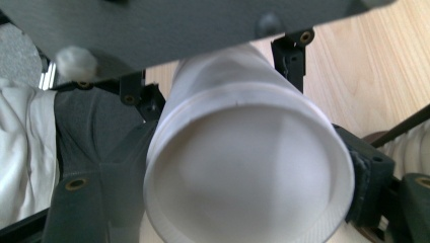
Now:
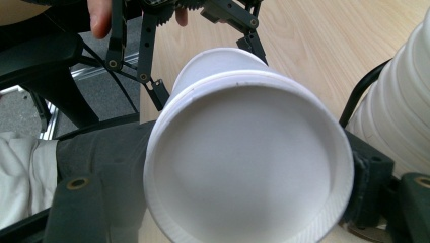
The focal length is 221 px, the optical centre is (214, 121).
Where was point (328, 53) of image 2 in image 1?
[378, 24]
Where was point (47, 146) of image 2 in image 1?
[44, 98]
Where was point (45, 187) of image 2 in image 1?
[44, 144]
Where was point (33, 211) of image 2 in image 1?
[33, 169]
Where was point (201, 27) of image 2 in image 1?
out of view
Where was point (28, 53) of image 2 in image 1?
out of view
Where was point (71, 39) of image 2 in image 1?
out of view
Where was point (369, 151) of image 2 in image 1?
on the gripper
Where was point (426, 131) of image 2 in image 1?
out of view
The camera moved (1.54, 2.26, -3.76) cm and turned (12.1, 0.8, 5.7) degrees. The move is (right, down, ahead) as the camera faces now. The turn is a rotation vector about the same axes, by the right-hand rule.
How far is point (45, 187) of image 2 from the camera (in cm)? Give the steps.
In image 1: (44, 144)
Lens distortion: small
Without the rotation = (44, 144) rotated by (-12.1, -0.8, -5.7) degrees = (35, 212)
Disparity in y = 212 - 187 = 25 px
Pixels from centre = 212 - 121 = 91 px
Depth = (focal length * move down - pixels from centre * move ahead) / disparity = (221 * 2.26 - 91 * (-3.76)) / 25 = (499.46 - (-342.16)) / 25 = 841.62 / 25 = 33.7 cm
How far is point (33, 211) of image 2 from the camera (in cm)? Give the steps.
In image 1: (33, 169)
Lens distortion: small
Without the rotation = (33, 169) rotated by (-12.1, -0.8, -5.7) degrees = (21, 242)
Disparity in y = 242 - 211 = 31 px
Pixels from centre = 242 - 121 = 121 px
Depth = (focal length * move down - pixels from centre * move ahead) / disparity = (221 * 2.26 - 121 * (-3.76)) / 31 = (499.46 - (-454.96)) / 31 = 954.42 / 31 = 30.8 cm
